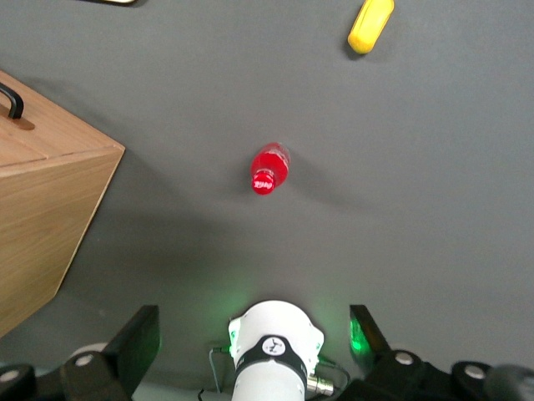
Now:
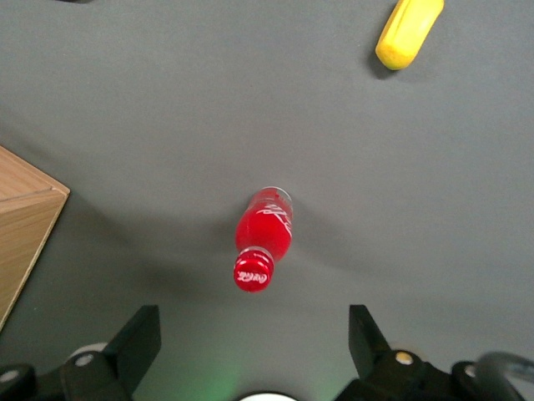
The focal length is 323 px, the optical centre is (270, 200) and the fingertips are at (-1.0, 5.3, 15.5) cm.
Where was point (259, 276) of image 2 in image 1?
[267, 184]
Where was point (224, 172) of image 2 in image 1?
[240, 131]
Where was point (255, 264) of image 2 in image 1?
[264, 177]
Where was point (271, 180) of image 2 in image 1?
[274, 137]
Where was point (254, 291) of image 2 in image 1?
[263, 194]
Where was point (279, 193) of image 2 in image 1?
[279, 145]
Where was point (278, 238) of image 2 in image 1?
[279, 167]
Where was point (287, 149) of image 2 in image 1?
[285, 113]
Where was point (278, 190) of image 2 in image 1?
[279, 144]
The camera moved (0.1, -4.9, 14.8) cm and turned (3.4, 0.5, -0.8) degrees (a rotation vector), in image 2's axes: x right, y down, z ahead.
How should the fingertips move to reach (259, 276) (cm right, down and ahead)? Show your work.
In image 1: (267, 184)
Lens distortion: small
Corrected for the turn = (267, 184) rotated by (-3.4, -0.5, 0.8) degrees = (264, 203)
Shift in y = 203 − 276 = -73 px
Pixels from centre = 203 − 200 = 3 px
Depth = (focal length × move down − pixels from centre × move ahead) / shift = (323 × (-4.9) − 3 × 14.8) / (-73) = (-1582.7 − 44.4) / (-73) = -1627.1 / (-73) = 22.3 cm
Right of the camera = (x − centre x) × depth / focal length = (259 − 270) × 22.3 / 323 = -0.8 cm
Down from the camera = (y − centre y) × depth / focal length = (276 − 200) × 22.3 / 323 = 5.2 cm
From the fingertips = (right, down, depth) − fingertips = (-0.8, 5.2, 22.3) − (-1.0, 5.3, 15.5) = (0.2, -0.1, 6.8) cm
Is that point where the fingertips would close? no
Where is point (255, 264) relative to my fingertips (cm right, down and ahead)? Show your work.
In image 1: (264, 177)
Lens distortion: small
Corrected for the turn = (264, 177) rotated by (-3.4, -0.5, 0.8) degrees = (261, 196)
Shift in y = 196 − 264 = -68 px
Pixels from centre = 196 − 200 = -4 px
Depth = (focal length × move down − pixels from centre × move ahead) / shift = (323 × (-4.9) − (-4) × 14.8) / (-68) = (-1582.7 − (-59.2)) / (-68) = -1523.5 / (-68) = 22.4 cm
Right of the camera = (x − centre x) × depth / focal length = (255 − 270) × 22.4 / 323 = -1.0 cm
Down from the camera = (y − centre y) × depth / focal length = (264 − 200) × 22.4 / 323 = 4.4 cm
From the fingertips = (right, down, depth) − fingertips = (-1.0, 4.4, 22.4) − (-1.0, 5.3, 15.5) = (0.0, -0.9, 6.9) cm
Is that point where the fingertips would close? no
